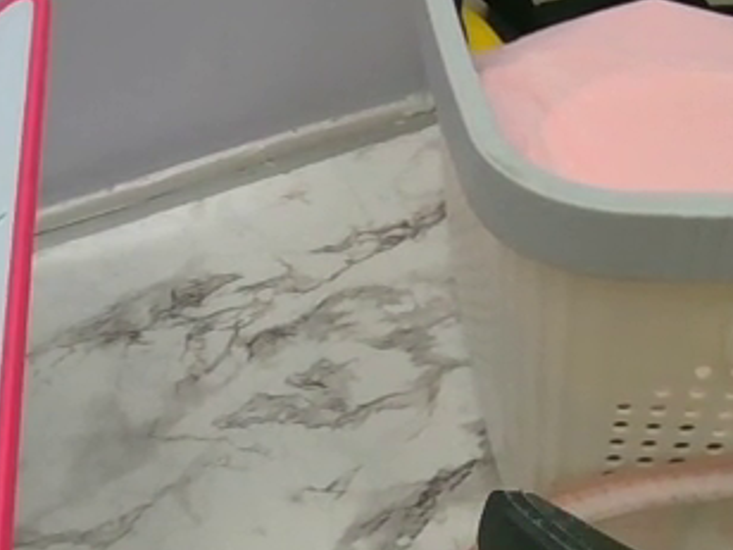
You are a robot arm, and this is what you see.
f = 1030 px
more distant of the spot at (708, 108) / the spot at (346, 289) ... the spot at (346, 289)
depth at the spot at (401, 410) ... 48.5 cm
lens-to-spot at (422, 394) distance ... 49.1 cm
